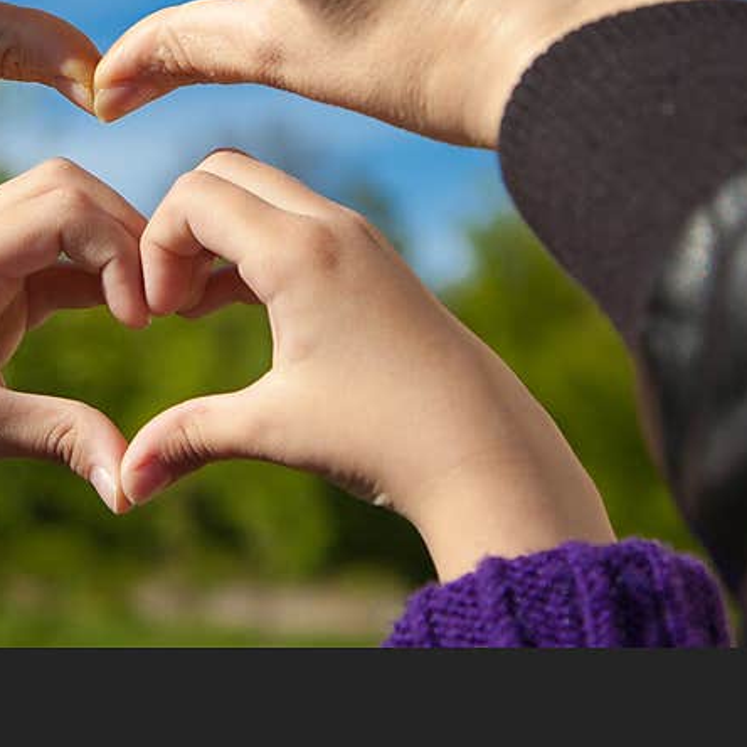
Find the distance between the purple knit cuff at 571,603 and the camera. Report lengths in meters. 0.468 m
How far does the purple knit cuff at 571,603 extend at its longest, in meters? 0.068 m
